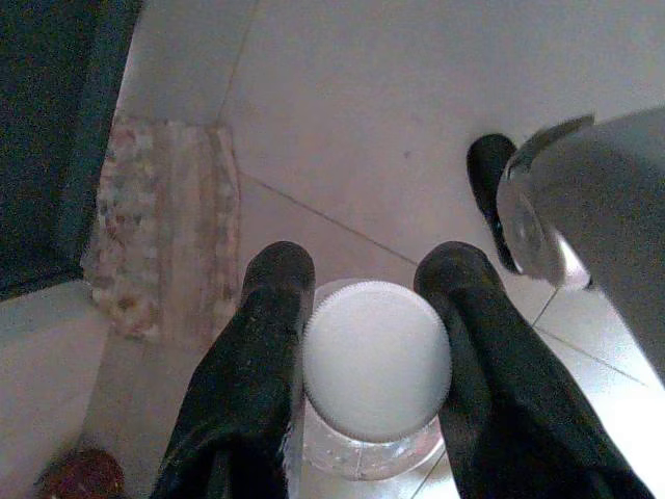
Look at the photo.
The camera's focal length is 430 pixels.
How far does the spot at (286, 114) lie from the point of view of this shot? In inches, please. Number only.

25.6

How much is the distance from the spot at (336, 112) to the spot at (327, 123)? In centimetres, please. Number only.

2.0

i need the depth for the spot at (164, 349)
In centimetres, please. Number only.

80.8

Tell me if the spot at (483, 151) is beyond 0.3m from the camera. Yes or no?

yes

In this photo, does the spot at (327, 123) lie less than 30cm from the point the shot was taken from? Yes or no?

no

